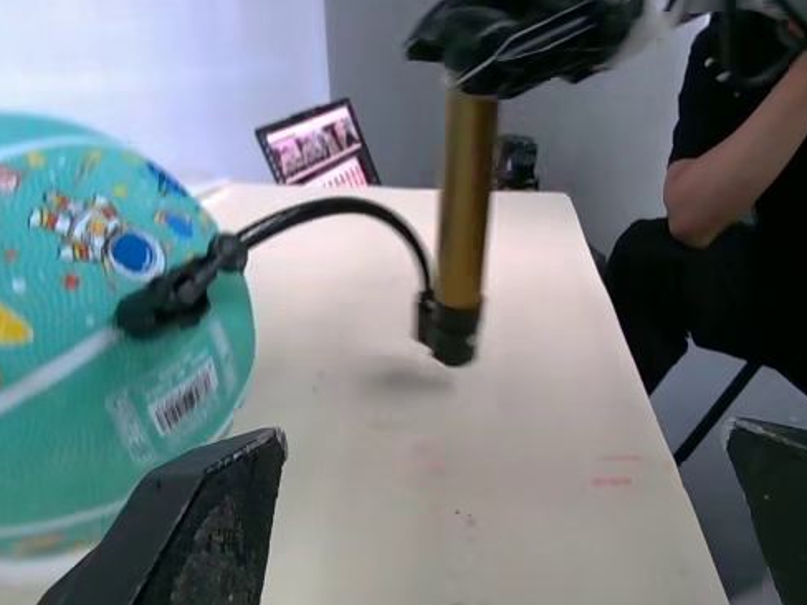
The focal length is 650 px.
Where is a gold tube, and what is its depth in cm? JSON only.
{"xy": [472, 116], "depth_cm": 26.6}
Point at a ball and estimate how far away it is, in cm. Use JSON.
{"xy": [45, 410], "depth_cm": 19.8}
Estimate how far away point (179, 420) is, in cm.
23.0
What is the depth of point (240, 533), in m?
0.081
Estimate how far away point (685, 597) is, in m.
0.266
